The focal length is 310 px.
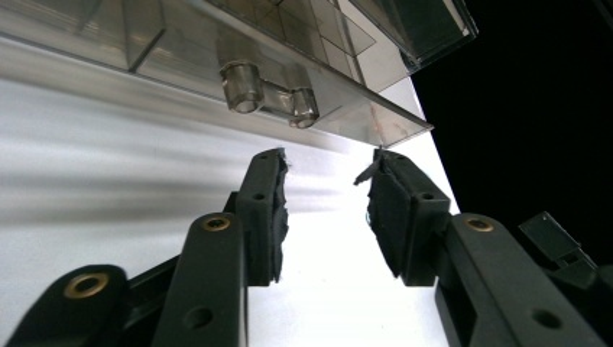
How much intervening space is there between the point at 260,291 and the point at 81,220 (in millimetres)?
72

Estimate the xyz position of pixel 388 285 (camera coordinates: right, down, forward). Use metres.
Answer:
(0.057, 0.078, 0.215)

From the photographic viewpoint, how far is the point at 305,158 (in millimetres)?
192

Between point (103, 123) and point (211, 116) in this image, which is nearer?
point (103, 123)

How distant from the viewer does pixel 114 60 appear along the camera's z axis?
116mm

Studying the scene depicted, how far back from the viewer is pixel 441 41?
0.544ft

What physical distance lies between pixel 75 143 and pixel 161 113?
0.113 ft

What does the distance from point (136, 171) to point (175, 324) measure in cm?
7.8

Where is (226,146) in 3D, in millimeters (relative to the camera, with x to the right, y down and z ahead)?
(-36, -12, 144)

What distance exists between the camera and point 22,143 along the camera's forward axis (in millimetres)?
86

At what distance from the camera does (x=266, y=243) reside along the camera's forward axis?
0.073 metres

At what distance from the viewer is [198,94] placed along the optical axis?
142mm

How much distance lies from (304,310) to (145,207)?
85 mm

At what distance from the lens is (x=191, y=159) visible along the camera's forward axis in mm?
127

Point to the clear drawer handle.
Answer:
(266,93)

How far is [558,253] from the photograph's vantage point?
24.8 cm

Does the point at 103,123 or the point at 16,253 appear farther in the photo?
the point at 103,123

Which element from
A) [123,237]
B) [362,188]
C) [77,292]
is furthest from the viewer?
[362,188]
